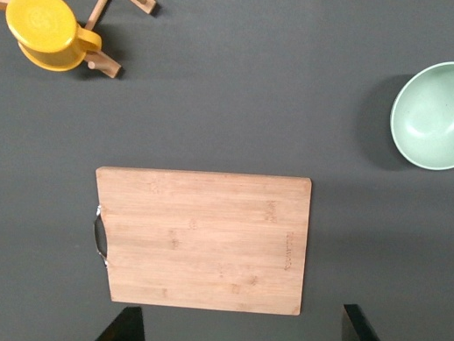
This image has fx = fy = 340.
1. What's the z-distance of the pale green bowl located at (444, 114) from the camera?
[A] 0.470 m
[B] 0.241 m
A
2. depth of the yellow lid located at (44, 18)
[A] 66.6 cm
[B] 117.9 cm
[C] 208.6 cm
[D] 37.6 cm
D
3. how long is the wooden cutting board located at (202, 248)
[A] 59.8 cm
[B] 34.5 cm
B
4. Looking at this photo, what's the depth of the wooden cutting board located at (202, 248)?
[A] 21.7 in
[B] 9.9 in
A
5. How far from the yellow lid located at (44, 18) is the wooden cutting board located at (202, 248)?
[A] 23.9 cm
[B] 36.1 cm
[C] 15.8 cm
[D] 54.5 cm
B
